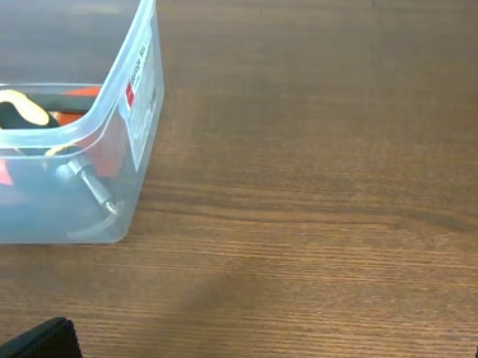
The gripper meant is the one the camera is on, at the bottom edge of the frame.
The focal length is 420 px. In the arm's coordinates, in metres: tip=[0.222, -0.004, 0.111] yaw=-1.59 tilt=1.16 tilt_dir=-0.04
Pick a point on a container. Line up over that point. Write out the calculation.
Container: pixel (29, 27)
Going straight down, the gripper lands: below the image
Error right in the image ~ -0.187 m
Error up in the image ~ 0.260 m
Image right, in the arm's axes = (cos(yaw), sin(yaw)) = (cos(-1.59), sin(-1.59)) = (-0.019, -1.000)
Image up, in the arm's axes = (-sin(yaw), cos(yaw)) = (1.000, -0.019)
Move = error right * image right + error up * image up = -0.187 * (-0.019, -1.000) + 0.260 * (1.000, -0.019) = (0.264, 0.182) m
New position = tip + move = (0.222, -0.004) + (0.264, 0.182) = (0.486, 0.178) m
Distance to move = sqrt(0.264**2 + 0.182**2) = 0.321 m
Lined up to begin with (within 0.02 m)? 0.321 >= 0.02, so no
